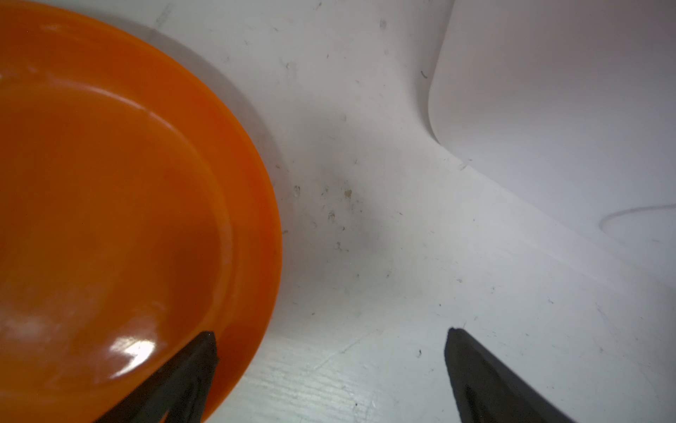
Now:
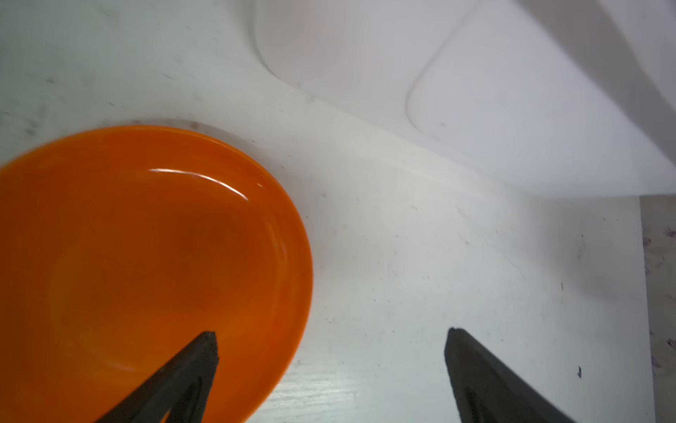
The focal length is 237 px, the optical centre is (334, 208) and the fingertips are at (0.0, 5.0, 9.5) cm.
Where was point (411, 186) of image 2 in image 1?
[551, 275]
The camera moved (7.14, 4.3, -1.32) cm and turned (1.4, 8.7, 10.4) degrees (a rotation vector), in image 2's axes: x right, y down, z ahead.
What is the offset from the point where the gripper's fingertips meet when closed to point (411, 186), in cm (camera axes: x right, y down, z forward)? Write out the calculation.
Same point in image 1: (551, 275)
Lens distortion: small
Without the rotation = (551, 275) rotated by (-1.4, -8.7, -10.4) degrees = (501, 240)
Parallax in x = 501 - 411 = 90 px
Pixels from centre = 501 - 334 = 167 px
Depth = (focal length · move right - pixels from centre · move ahead) / parallax = (237 · 7.14 - 167 · (-1.32)) / 90 = (1692.18 - (-220.44)) / 90 = 1912.62 / 90 = 21.3 cm
Right of the camera = (x - centre x) · depth / focal length = (411 - 334) · 21.3 / 237 = 6.9 cm
Down from the camera = (y - centre y) · depth / focal length = (186 - 208) · 21.3 / 237 = -2.0 cm
Offset = (right, down, depth) - fingertips = (6.9, -2.0, 21.3) - (0.0, 5.0, 9.5) = (6.9, -7.0, 11.8) cm
Is that point where the fingertips would close? no
